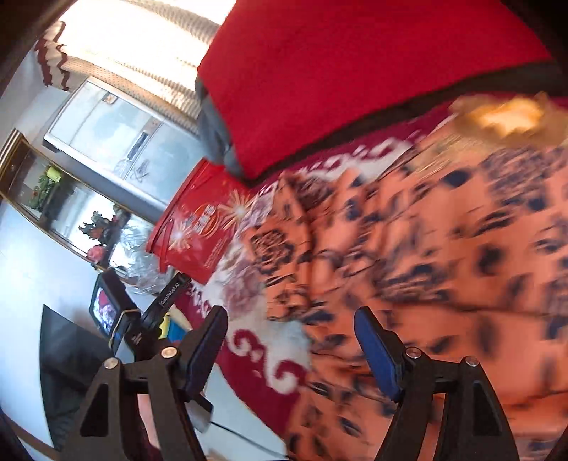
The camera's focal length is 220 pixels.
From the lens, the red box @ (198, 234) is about 541 mm away.
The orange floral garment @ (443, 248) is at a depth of 137 mm.
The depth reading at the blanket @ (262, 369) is 259 mm.
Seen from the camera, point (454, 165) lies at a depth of 144 mm.
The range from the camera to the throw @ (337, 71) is 293 mm.
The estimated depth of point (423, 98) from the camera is 226 mm.
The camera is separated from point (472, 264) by 112 mm.
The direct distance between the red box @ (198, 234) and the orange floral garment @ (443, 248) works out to 539 mm.
